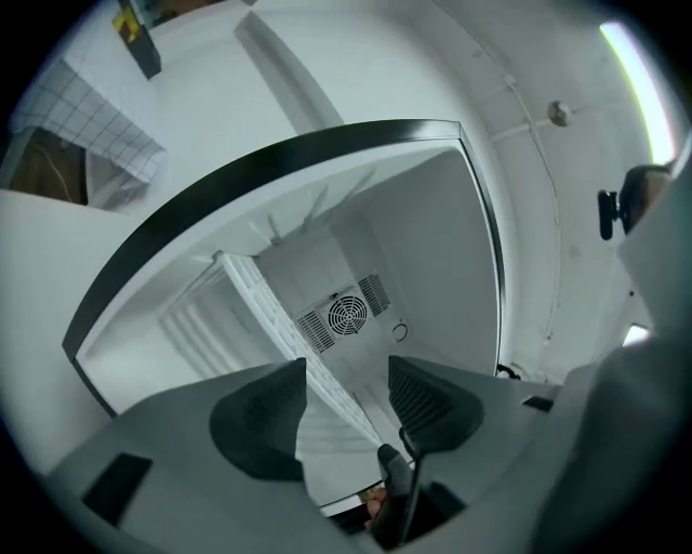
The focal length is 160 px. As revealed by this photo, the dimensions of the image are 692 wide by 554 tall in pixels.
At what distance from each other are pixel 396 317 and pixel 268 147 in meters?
0.380

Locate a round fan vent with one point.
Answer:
(347, 317)

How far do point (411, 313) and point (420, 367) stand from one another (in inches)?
13.07

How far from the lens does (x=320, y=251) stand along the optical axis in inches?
11.72

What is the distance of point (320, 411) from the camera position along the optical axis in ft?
1.044

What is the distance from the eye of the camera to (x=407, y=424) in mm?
68

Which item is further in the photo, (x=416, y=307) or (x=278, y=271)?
(x=416, y=307)

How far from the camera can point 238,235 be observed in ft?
0.318

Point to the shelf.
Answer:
(270,315)

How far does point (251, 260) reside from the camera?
18.6 cm

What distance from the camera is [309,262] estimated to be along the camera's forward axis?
0.963 feet

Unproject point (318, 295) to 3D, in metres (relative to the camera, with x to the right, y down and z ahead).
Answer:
(-0.053, 0.032, 0.306)

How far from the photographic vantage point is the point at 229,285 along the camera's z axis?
249 mm

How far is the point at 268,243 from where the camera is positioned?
18.4cm

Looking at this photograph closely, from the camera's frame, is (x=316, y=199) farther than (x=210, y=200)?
Yes

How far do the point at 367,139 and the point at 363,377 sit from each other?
0.428m

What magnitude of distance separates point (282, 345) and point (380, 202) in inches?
10.00

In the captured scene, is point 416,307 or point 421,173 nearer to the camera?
point 421,173

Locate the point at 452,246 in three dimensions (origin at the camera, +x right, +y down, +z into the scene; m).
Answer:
(0.141, -0.044, 0.194)
